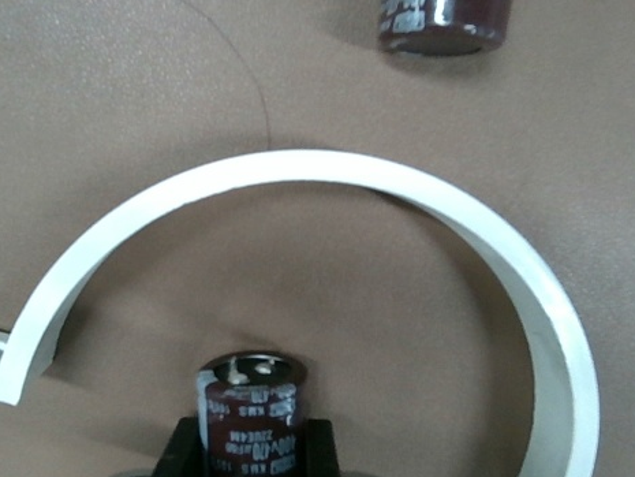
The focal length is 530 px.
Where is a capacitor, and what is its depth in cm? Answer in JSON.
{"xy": [250, 446], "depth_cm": 13.6}
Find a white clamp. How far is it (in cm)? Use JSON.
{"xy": [298, 170], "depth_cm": 12.8}
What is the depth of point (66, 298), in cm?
13.3
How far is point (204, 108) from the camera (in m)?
0.143
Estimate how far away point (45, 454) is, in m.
0.163
